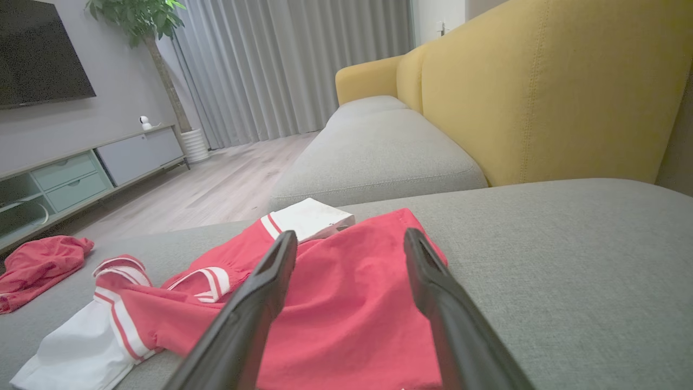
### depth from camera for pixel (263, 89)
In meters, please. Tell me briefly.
Close to 3.57 meters.

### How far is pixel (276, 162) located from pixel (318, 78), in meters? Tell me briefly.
About 1.65 meters apart.

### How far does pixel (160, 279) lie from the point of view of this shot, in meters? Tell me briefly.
0.34 meters, roughly.

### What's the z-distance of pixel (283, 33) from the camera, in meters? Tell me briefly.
3.26 meters.

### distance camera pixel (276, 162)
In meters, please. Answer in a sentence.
I'd say 2.49 meters.

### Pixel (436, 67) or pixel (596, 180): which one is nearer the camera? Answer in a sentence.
Pixel (596, 180) sits closer.

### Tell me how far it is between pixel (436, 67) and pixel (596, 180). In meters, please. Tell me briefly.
Best guess: 0.89 meters.

